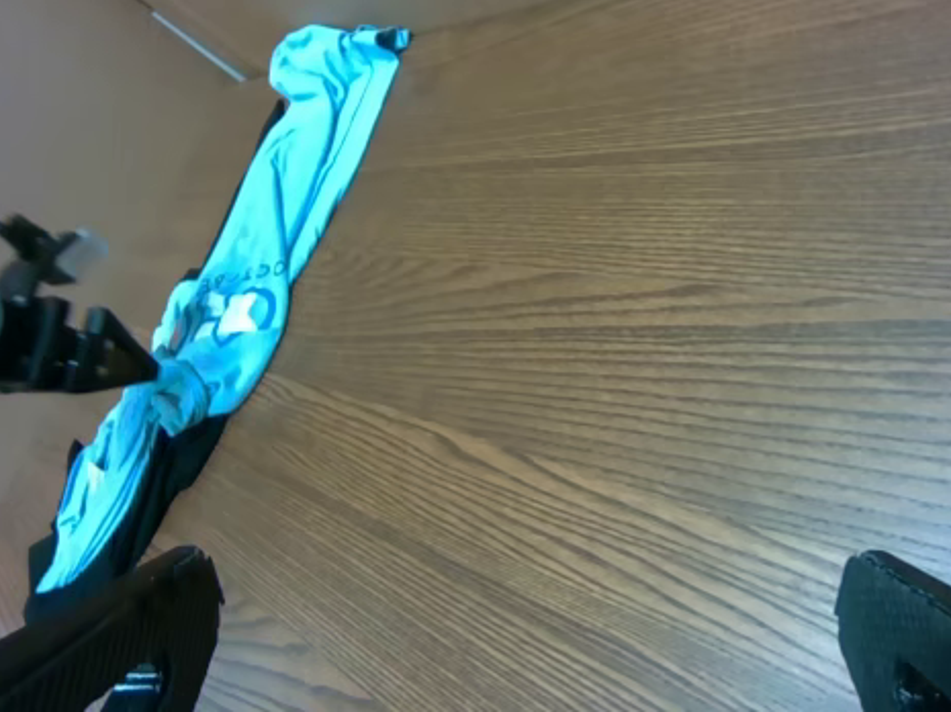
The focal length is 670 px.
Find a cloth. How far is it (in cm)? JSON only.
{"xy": [217, 334], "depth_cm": 60.7}
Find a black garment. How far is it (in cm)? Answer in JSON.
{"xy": [180, 453], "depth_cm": 59.7}
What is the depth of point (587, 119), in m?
0.485
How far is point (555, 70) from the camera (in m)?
0.531
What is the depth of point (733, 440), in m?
0.327
